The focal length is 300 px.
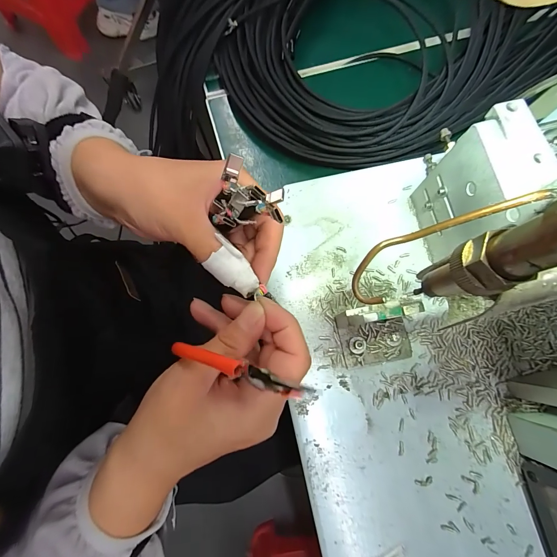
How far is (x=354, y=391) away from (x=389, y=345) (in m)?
0.043

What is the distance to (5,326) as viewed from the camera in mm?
173

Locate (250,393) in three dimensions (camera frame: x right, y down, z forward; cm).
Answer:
(-1.3, 5.6, 14.6)

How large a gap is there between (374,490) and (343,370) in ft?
0.264

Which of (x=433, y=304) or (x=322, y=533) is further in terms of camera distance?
(x=433, y=304)

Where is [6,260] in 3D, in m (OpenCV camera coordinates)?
(-0.168, -0.011, 0.186)

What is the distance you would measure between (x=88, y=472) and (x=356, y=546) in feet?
0.599

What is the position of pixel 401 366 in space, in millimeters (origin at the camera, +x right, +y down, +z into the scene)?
(91, 65, 224)

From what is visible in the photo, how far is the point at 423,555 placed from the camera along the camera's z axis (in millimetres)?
198

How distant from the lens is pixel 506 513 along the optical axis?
205mm

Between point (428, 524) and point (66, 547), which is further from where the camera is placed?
point (428, 524)

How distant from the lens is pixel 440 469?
0.210m

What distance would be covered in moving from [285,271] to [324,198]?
7.1 cm

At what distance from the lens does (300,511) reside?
2.689 feet

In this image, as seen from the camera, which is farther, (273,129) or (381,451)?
(273,129)

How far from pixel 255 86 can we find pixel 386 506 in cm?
34.0

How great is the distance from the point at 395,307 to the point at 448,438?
0.354 feet

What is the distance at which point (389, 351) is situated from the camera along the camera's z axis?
22.3 cm

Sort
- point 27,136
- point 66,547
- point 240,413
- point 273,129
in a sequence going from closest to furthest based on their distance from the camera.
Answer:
point 240,413 < point 66,547 < point 27,136 < point 273,129

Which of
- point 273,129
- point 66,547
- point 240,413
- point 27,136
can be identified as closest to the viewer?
point 240,413

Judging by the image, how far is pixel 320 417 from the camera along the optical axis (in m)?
0.216

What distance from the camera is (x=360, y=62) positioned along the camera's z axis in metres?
0.298

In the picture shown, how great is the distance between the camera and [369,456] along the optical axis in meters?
0.212
